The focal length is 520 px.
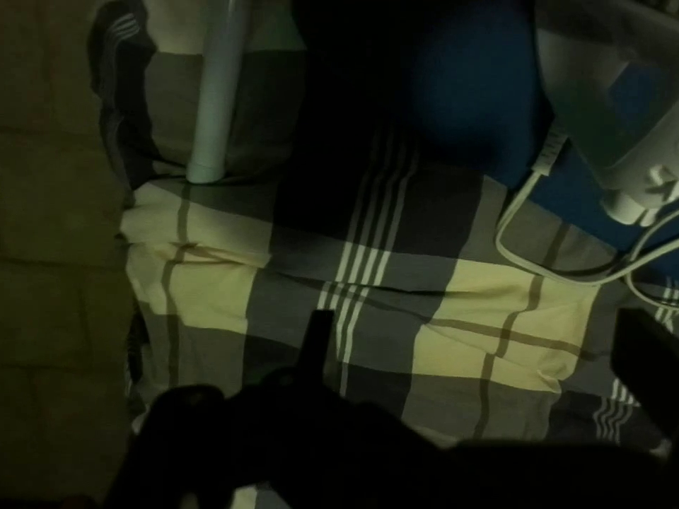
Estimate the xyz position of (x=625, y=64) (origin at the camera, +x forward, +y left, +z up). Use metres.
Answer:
(0.322, -0.184, 0.123)

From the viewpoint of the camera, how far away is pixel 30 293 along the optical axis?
1303 mm

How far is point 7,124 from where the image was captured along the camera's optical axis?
1.120 m

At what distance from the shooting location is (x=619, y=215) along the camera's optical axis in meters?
0.250

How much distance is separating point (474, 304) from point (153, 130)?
0.314m

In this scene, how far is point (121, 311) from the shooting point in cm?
132.1

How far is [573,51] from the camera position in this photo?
325 millimetres

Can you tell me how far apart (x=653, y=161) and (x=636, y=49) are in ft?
0.165

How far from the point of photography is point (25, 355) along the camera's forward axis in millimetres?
1388

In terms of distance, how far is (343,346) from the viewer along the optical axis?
466mm

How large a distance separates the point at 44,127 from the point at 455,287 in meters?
1.019

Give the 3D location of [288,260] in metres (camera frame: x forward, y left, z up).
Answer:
(0.430, 0.041, -0.005)

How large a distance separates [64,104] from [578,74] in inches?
41.84

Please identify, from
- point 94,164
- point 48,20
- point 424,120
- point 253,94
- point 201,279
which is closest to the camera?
point 424,120

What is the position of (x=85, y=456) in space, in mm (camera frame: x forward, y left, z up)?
(1543, 722, -578)

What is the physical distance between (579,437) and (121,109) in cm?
55.0

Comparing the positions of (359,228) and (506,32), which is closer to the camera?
(506,32)

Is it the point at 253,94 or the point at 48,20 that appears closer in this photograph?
the point at 253,94

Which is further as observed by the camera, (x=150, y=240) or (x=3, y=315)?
(x=3, y=315)

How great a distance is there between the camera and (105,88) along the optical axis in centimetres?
50.5

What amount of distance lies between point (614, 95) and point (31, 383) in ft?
5.030

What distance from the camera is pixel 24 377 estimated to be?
1421 mm

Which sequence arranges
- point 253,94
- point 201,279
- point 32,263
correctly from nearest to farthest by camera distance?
point 253,94, point 201,279, point 32,263
